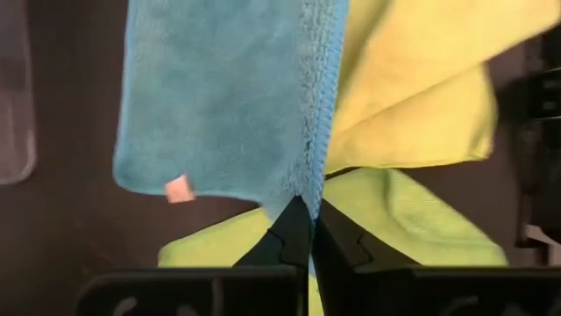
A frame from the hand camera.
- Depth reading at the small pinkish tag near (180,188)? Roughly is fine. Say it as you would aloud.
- Twenty-five centimetres
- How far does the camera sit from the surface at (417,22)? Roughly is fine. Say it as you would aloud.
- Twenty-four centimetres
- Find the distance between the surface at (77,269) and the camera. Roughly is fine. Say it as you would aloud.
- Twenty-five centimetres
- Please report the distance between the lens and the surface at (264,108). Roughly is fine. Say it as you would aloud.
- Twenty-five centimetres
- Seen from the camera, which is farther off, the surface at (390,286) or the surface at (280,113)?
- The surface at (280,113)
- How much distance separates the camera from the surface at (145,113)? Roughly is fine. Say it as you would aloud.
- Twenty-five centimetres
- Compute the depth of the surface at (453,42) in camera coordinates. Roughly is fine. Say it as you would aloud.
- Twenty-five centimetres
